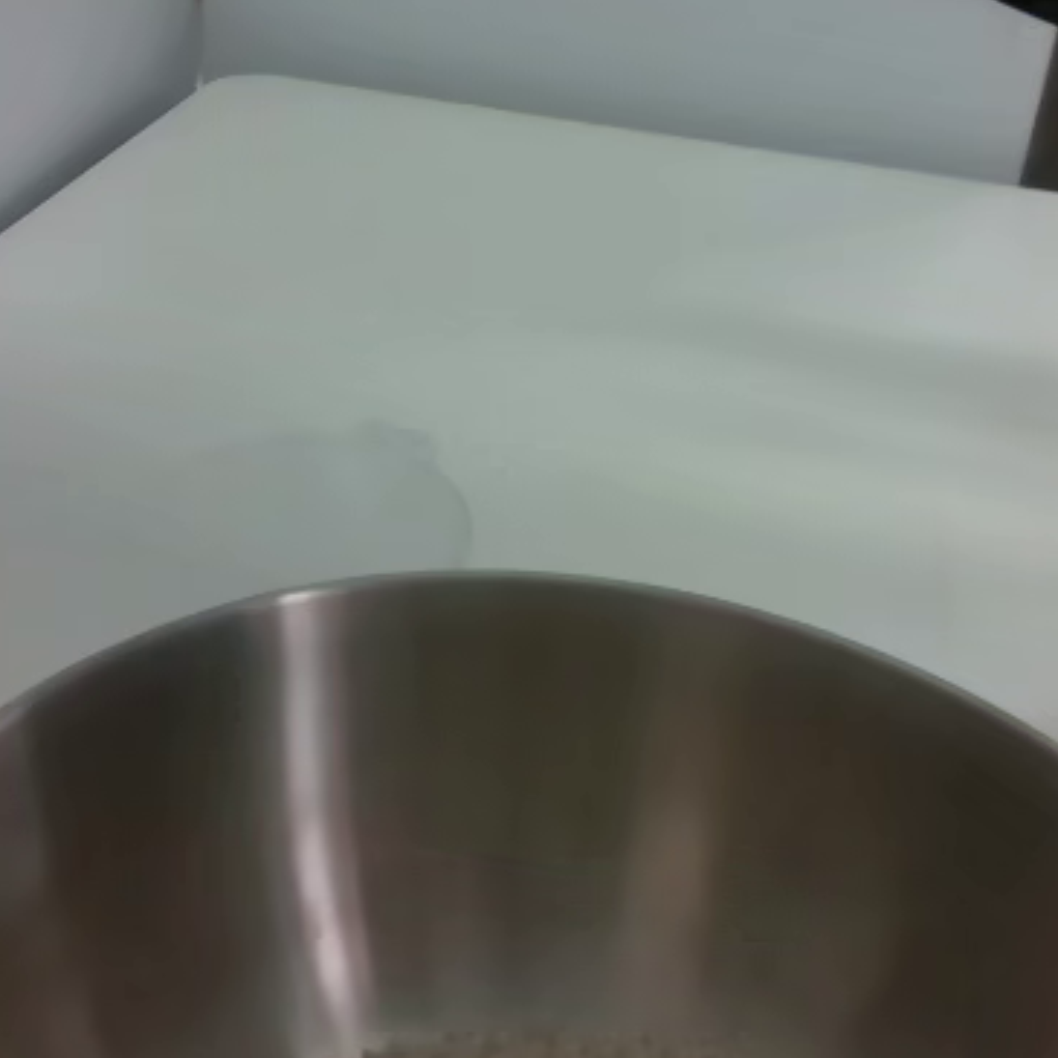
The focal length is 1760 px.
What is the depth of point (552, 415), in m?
0.58
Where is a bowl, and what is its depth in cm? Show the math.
Pixel: (311, 827)
Edge pixels: (518, 578), (518, 1027)
Size in pixels = 1027 - 578 = 449 px
Physical size ≈ 9.0 cm
Distance = focal length * physical size / size in pixels = 1760 * 9.0 / 449 = 35.3 cm
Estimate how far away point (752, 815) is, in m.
0.34
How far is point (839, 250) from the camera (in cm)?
69.7
